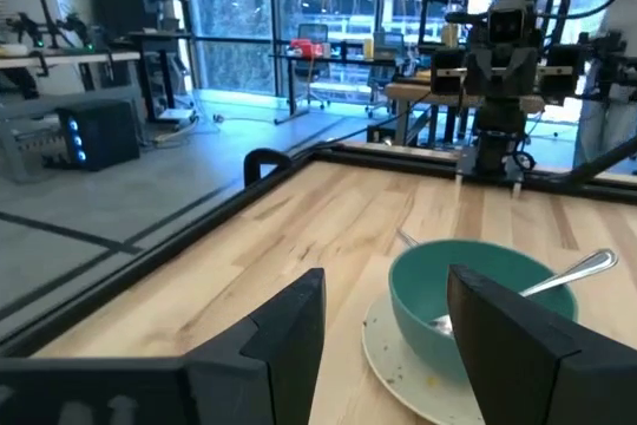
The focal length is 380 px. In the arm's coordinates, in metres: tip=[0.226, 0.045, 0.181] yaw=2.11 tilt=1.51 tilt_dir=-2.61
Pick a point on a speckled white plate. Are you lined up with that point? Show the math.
Speckled white plate: at (441, 400)
Where the gripper would land if lowered straight down: below the image
Offset right in the image ≈ 0.073 m
Offset up in the image ≈ 0.120 m
Image right, in the arm's axes = (cos(yaw), sin(yaw)) = (cos(2.11), sin(2.11)) = (-0.513, 0.858)
Image up, in the arm's axes = (-sin(yaw), cos(yaw)) = (-0.858, -0.513)
Move = offset right × image right + offset up × image up = 0.073 × (-0.513, 0.858) + 0.120 × (-0.858, -0.513) = (-0.140, 0.001) m
Goal = tip + move = (0.226, 0.045) + (-0.140, 0.001) = (0.086, 0.046) m
Length of the move = √((-0.140)² + 0.001²) = 0.140 m
Lined up (within 0.02 m)? 0.140 ≥ 0.02, so no
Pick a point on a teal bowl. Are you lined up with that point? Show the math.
Teal bowl: at (496, 261)
Where the gripper would land if lowered straight down: below the image
Offset right in the image ≈ 0.141 m
Offset up in the image ≈ 0.232 m
Image right, in the arm's axes = (cos(yaw), sin(yaw)) = (cos(2.11), sin(2.11)) = (-0.513, 0.858)
Image up, in the arm's axes = (-sin(yaw), cos(yaw)) = (-0.858, -0.513)
Move = offset right × image right + offset up × image up = 0.141 × (-0.513, 0.858) + 0.232 × (-0.858, -0.513) = (-0.271, 0.002) m
Goal = tip + move = (0.226, 0.045) + (-0.271, 0.002) = (-0.045, 0.047) m
Length of the move = √((-0.271)² + 0.002²) = 0.271 m
Lined up (within 0.02 m)? 0.271 ≥ 0.02, so no
